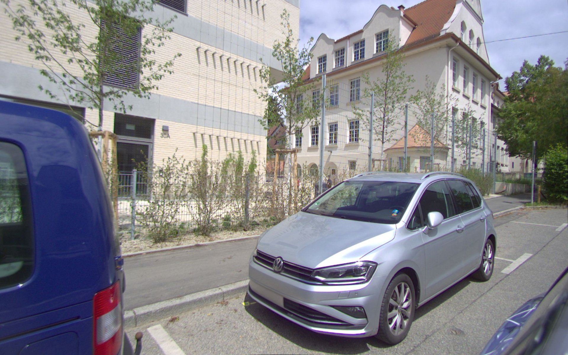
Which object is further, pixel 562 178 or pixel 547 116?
pixel 547 116

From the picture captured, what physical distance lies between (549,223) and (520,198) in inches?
332

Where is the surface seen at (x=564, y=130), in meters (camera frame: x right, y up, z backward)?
(17.51, 2.58, -18.13)

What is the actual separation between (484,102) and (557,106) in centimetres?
914

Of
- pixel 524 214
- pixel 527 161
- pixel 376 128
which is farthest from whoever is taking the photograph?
pixel 527 161

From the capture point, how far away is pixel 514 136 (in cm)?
3426

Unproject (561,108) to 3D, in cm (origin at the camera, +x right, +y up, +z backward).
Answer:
(1651, 370, -1723)

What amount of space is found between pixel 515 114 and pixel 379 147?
18.7m

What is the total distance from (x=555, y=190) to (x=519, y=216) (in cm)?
561

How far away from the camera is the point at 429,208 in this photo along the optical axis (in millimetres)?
4123

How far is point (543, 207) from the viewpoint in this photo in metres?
13.8

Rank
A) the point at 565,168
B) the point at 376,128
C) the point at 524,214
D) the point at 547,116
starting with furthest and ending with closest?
the point at 376,128 → the point at 547,116 → the point at 565,168 → the point at 524,214

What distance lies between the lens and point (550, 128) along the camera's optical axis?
17077mm

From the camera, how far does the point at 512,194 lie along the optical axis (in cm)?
1897

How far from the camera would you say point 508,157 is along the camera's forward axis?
46.7m

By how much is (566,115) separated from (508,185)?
5010mm

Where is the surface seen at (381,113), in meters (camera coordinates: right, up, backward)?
(9.33, 5.33, -26.96)

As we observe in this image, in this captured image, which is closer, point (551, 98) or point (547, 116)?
point (551, 98)

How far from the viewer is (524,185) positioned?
870 inches

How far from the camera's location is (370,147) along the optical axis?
28.5 metres

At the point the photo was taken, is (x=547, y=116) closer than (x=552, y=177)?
No

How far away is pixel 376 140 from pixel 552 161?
14.6 m

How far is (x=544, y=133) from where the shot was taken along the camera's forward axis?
18543 millimetres
